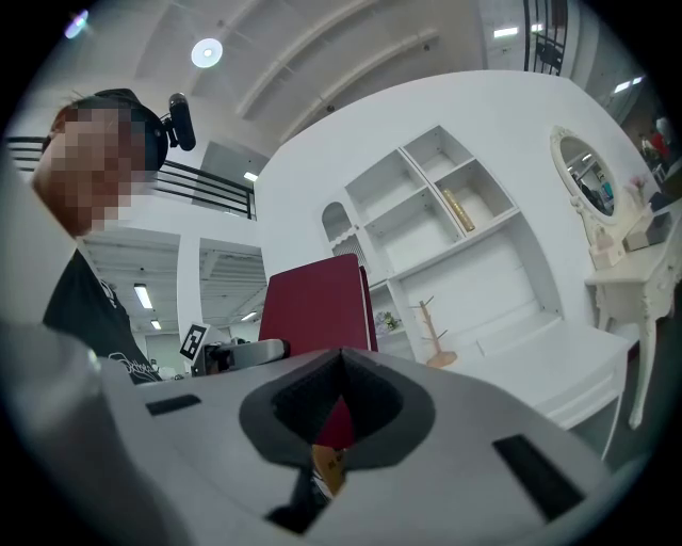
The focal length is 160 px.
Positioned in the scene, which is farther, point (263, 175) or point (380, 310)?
point (263, 175)

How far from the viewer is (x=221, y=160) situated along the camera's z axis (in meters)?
2.504

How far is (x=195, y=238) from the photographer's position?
1315mm

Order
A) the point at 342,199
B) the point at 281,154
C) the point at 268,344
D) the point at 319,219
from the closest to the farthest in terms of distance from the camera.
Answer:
the point at 268,344 < the point at 342,199 < the point at 319,219 < the point at 281,154

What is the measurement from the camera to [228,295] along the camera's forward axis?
3.329 meters

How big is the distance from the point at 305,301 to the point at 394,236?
0.914m

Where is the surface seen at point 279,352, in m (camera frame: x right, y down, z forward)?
(-0.072, 0.094, 0.170)

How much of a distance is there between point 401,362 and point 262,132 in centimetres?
465.3

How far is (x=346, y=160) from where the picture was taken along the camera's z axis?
1.256 meters

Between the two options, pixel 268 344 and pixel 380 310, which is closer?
pixel 268 344

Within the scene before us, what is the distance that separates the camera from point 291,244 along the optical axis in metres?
1.600

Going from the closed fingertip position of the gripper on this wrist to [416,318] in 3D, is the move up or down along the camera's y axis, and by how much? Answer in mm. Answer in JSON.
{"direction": "down", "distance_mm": 224}

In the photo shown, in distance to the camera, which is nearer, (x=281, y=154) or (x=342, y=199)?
(x=342, y=199)

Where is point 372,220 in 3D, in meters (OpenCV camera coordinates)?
(0.165, -0.273, 0.828)

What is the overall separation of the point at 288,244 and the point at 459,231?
4.898 ft

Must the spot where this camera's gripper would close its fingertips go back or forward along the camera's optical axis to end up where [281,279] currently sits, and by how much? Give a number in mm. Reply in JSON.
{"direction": "forward", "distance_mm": 141}

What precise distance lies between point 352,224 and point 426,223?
451 millimetres

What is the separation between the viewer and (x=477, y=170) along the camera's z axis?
0.574 meters

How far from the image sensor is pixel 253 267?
2.628 meters

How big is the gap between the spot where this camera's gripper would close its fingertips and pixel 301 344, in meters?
0.090

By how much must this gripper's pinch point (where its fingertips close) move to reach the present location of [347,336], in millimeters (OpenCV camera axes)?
(14, 18, 62)

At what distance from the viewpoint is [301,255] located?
1.504 metres

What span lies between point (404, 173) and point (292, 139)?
183.3 cm

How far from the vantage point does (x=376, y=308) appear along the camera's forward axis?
1021 mm

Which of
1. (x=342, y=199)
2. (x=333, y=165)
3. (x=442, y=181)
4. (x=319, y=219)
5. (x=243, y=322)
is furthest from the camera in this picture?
(x=243, y=322)

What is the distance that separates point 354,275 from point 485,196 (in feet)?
3.175

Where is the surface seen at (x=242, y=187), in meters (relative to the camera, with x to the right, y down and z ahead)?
(-1.659, -1.414, 2.276)
